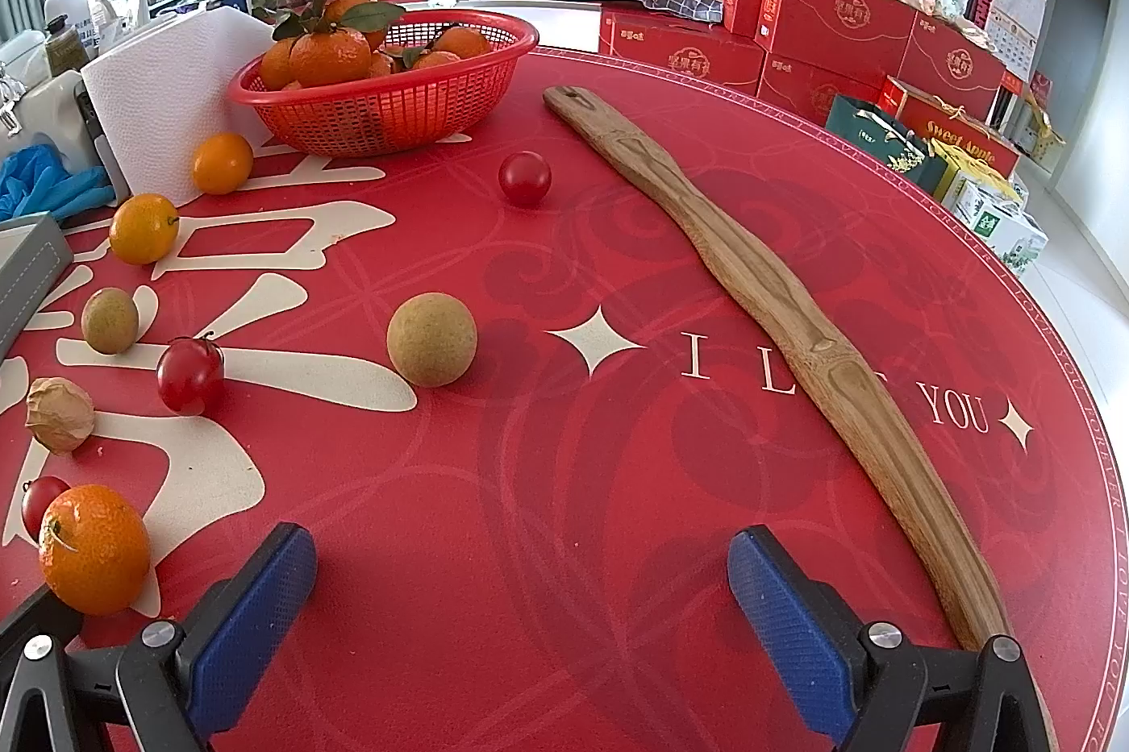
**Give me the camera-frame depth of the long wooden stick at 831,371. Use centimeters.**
About 13.5 centimeters.

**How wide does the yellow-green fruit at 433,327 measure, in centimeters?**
About 2.4 centimeters.

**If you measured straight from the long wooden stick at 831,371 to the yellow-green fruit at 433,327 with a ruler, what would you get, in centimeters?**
About 12.1 centimeters.

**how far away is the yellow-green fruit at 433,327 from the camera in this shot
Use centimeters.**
About 12.6 centimeters.

